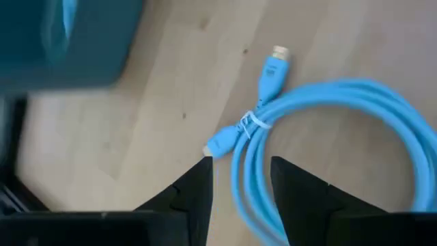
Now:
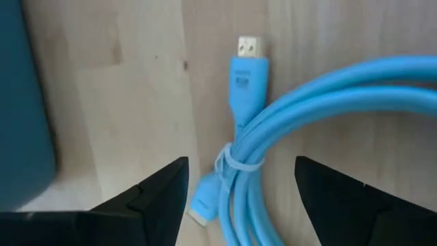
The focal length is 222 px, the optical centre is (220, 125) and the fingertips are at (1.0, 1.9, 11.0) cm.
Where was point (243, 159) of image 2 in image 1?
[264, 120]
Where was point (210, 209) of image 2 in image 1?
[223, 149]
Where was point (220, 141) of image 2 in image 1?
[244, 106]
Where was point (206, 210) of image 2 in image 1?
[218, 149]
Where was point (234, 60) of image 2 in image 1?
[269, 57]
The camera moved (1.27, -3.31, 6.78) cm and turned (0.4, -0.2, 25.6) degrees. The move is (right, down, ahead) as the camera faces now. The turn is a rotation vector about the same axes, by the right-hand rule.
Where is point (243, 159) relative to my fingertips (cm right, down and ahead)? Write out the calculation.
Same point in image 1: (264, 120)
Lens distortion: small
With the camera's turn undone = (264, 120) rotated by (-0.4, 0.2, -25.6) degrees = (259, 103)
Disparity in y = 103 - 159 = -56 px
Pixels from centre = 103 - 125 = -22 px
Depth = (focal length * move down - pixels from centre * move ahead) / disparity = (222 * (-3.31) - (-22) * 6.78) / (-56) = (-734.82 - (-149.16)) / (-56) = -585.66 / (-56) = 10.5 cm
Right of the camera = (x - centre x) * depth / focal length = (243 - 220) * 10.5 / 222 = 1.1 cm
Down from the camera = (y - centre y) * depth / focal length = (159 - 125) * 10.5 / 222 = 1.6 cm
From the fingertips = (right, down, depth) - fingertips = (1.1, 1.6, 10.5) - (1.0, 1.9, 11.0) = (0.1, -0.3, -0.5) cm
Between the fingers? yes
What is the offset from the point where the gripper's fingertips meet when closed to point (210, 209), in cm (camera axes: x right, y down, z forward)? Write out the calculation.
Same point in image 1: (223, 149)
Lens distortion: small
With the camera's turn undone = (223, 149) rotated by (-0.4, 0.2, -25.6) degrees = (234, 147)
Disparity in y = 147 - 209 = -62 px
Pixels from centre = 147 - 125 = 22 px
Depth = (focal length * move down - pixels from centre * move ahead) / disparity = (222 * (-3.31) - 22 * 6.78) / (-62) = (-734.82 - 149.16) / (-62) = -883.98 / (-62) = 14.3 cm
Right of the camera = (x - centre x) * depth / focal length = (210 - 220) * 14.3 / 222 = -0.6 cm
Down from the camera = (y - centre y) * depth / focal length = (209 - 125) * 14.3 / 222 = 5.4 cm
From the fingertips = (right, down, depth) - fingertips = (-0.6, 5.4, 14.3) - (1.0, 1.9, 11.0) = (-1.6, 3.5, 3.3) cm
Between the fingers? no
